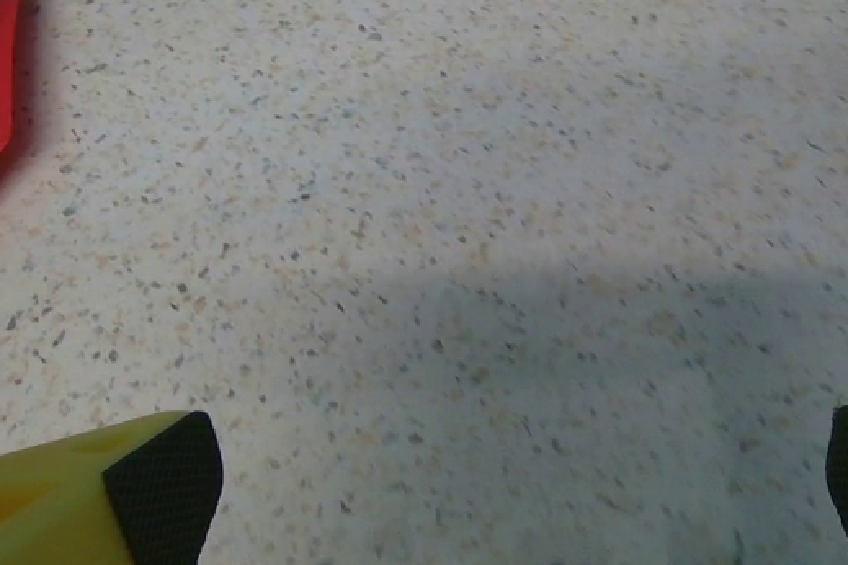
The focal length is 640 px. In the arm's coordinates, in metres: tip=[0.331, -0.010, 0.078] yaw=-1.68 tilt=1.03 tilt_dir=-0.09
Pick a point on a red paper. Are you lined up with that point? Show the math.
Red paper: pixel (2, 4)
Where the gripper would land, going straight down: (531, 509)
Error right in the image ~ -0.197 m
Error up in the image ~ 0.172 m
Image right, in the arm's axes = (cos(yaw), sin(yaw)) = (cos(-1.68), sin(-1.68)) = (-0.109, -0.994)
Image up, in the arm's axes = (-sin(yaw), cos(yaw)) = (0.994, -0.109)
Move = error right * image right + error up * image up = -0.197 * (-0.109, -0.994) + 0.172 * (0.994, -0.109) = (0.192, 0.177) m
Target = tip + move = (0.331, -0.010) + (0.192, 0.177) = (0.523, 0.167) m
Length of the move = sqrt(0.192**2 + 0.177**2) = 0.261 m
Lined up (within 0.02 m)? 0.261 >= 0.02, so no
